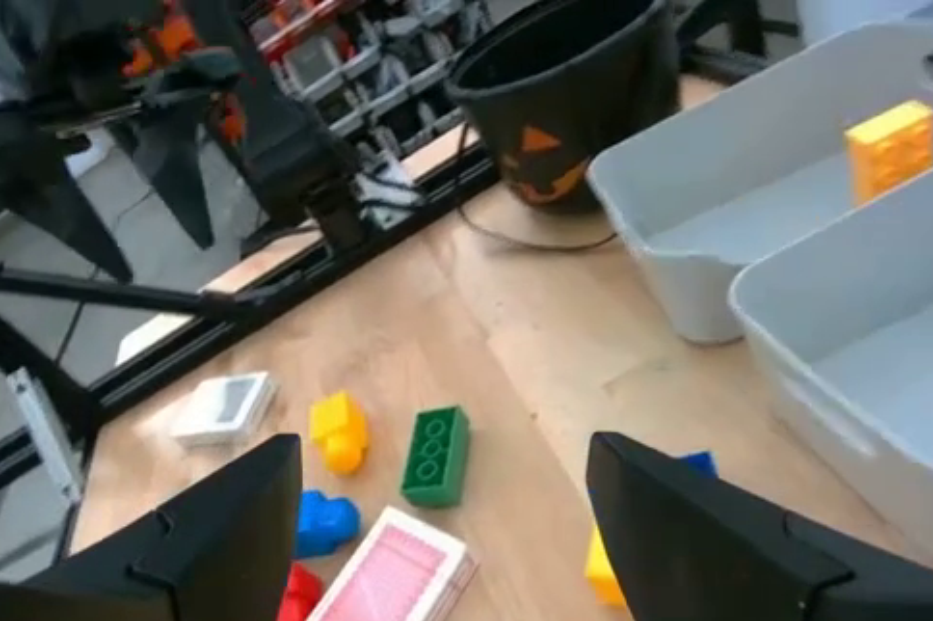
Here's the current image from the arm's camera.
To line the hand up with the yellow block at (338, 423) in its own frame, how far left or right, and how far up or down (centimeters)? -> 4.3 cm to the left / 14.9 cm down
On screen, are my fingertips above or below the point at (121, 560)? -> above
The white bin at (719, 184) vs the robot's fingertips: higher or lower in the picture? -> higher
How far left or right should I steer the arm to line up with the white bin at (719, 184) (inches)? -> 8.9 in to the right
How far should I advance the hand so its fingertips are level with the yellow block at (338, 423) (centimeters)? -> 30.4 cm
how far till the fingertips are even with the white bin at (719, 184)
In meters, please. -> 0.353 m
